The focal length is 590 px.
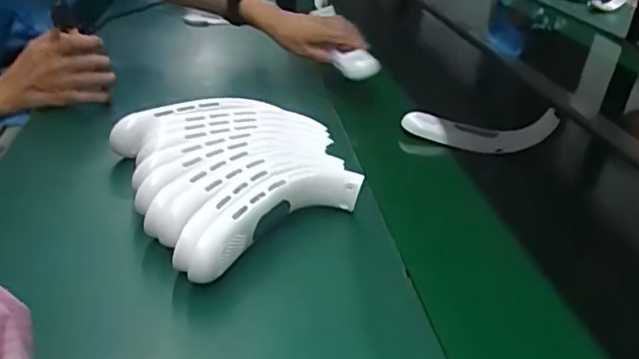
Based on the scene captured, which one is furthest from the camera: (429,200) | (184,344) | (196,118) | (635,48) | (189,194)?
(635,48)

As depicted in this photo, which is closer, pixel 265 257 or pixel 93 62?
pixel 265 257

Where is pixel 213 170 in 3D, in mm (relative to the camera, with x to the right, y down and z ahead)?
(-98, -8, 541)

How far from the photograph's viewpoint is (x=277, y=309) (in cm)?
46.3

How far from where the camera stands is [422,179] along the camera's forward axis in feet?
2.897

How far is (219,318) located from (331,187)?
0.576ft

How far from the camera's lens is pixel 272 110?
0.697 metres

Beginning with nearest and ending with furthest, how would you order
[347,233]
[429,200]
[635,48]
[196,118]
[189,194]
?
[189,194] < [347,233] < [196,118] < [429,200] < [635,48]

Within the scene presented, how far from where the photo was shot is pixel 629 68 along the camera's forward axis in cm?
143.0

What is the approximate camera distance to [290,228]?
1.822 feet

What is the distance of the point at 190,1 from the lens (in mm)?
1035

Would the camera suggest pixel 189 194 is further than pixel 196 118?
No

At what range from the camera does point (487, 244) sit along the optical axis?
3.127ft

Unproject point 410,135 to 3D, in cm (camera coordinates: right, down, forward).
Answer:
(12.6, -6.0, 81.7)

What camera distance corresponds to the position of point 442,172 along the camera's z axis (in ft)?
2.797

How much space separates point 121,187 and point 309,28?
1.357ft

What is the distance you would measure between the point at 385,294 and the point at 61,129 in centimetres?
46.3

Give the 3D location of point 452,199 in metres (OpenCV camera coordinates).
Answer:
(0.203, 0.031, 0.898)

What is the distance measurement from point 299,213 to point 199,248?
144 mm

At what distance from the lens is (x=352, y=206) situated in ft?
1.939

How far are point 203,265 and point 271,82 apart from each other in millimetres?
685

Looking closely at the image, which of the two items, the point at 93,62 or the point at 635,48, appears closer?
the point at 93,62

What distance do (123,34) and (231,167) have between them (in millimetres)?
744
